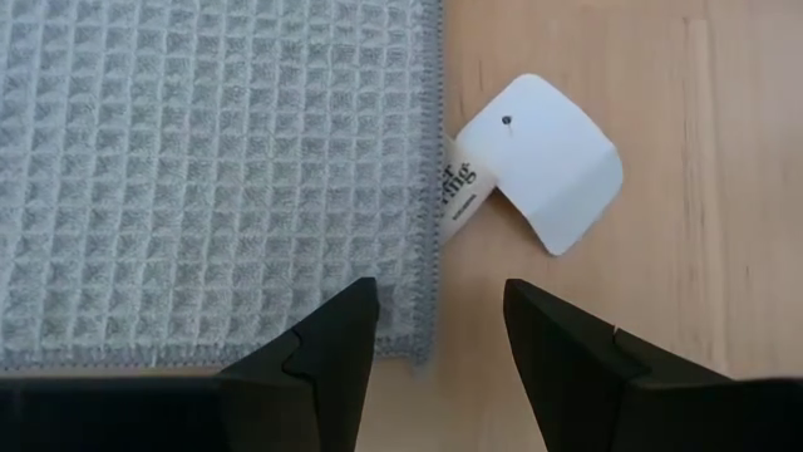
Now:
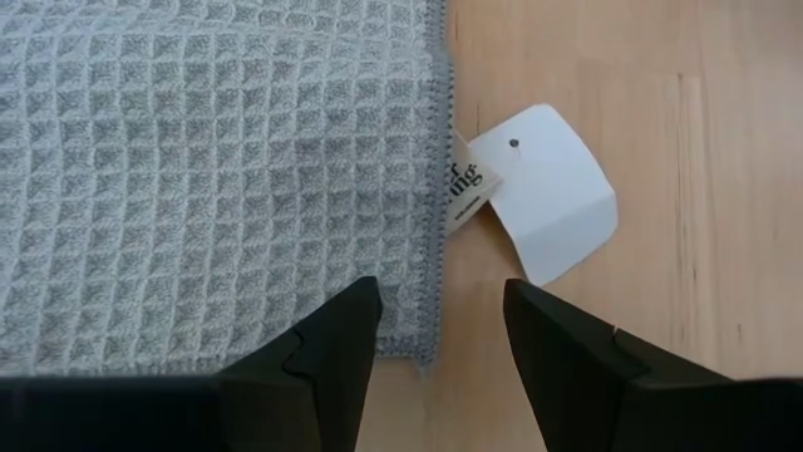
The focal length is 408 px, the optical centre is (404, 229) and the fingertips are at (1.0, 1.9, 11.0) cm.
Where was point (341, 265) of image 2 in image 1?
[338, 264]
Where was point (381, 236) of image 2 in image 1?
[377, 236]
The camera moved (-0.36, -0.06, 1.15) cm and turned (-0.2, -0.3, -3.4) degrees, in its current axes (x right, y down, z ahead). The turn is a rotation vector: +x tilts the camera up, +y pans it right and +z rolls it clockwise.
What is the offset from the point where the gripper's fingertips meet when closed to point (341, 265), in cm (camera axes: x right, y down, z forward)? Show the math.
In image 1: (338, 264)
Lens distortion: small
With the camera's turn undone = (338, 264) rotated by (0.2, 0.3, 3.4) degrees = (338, 259)
Disparity in y = 259 - 265 = -6 px, too small to triangulate
Depth ~ 11.0 cm
Right of the camera = (x - centre x) * depth / focal length = (341 - 404) * 11.0 / 408 = -1.7 cm
Down from the camera = (y - centre y) * depth / focal length = (265 - 229) * 11.0 / 408 = 1.0 cm
From the fingertips = (right, down, depth) - fingertips = (-1.7, 1.0, 11.0) - (1.0, 1.9, 11.0) = (-2.7, -0.9, 0.0) cm
Between the fingers? maybe
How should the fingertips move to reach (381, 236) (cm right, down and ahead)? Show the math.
In image 1: (377, 236)
Lens distortion: small
With the camera's turn undone = (377, 236) rotated by (0.2, 0.3, 3.4) degrees = (379, 233)
Disparity in y = 233 - 236 = -3 px, too small to triangulate
Depth ~ 11.1 cm
Right of the camera = (x - centre x) * depth / focal length = (381 - 404) * 11.1 / 408 = -0.6 cm
Down from the camera = (y - centre y) * depth / focal length = (236 - 229) * 11.1 / 408 = 0.2 cm
From the fingertips = (right, down, depth) - fingertips = (-0.6, 0.2, 11.1) - (1.0, 1.9, 11.0) = (-1.6, -1.7, 0.1) cm
Between the fingers? maybe
